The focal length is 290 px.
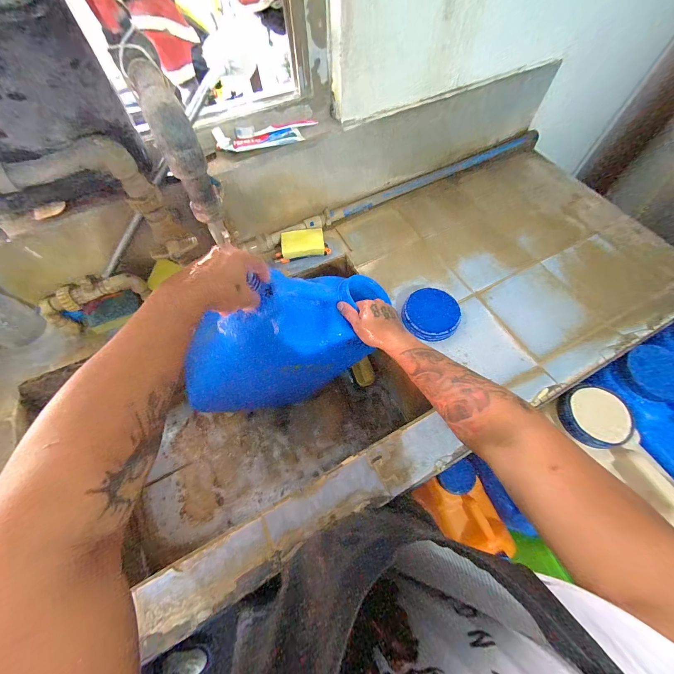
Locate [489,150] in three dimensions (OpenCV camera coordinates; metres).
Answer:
(0.504, -0.618, 0.960)

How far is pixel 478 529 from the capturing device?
0.927m

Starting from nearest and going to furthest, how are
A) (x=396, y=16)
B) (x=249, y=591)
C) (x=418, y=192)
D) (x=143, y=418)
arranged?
(x=143, y=418) < (x=249, y=591) < (x=396, y=16) < (x=418, y=192)

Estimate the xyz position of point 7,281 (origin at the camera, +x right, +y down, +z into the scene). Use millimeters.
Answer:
(-620, -104, 547)

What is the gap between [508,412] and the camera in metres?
0.342

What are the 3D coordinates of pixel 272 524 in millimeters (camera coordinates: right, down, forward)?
(-106, 306, 475)

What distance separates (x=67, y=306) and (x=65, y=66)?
0.452 m

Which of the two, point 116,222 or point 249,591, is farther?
point 116,222

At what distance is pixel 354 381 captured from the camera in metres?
0.883

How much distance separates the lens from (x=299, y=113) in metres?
0.622

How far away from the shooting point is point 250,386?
0.852 meters

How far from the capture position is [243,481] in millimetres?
768

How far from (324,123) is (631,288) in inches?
32.78

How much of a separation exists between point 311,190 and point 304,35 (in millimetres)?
261

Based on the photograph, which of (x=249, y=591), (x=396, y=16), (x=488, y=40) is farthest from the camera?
(x=488, y=40)

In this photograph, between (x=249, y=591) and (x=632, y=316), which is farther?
(x=632, y=316)

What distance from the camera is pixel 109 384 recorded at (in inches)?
8.40

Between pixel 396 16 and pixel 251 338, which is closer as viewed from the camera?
pixel 396 16

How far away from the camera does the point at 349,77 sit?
0.573 m

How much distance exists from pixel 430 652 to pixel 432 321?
0.525 m

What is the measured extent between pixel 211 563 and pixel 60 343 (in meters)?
0.567

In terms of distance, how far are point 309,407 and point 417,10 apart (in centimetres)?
91.0

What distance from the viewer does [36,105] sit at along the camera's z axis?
11.89 inches
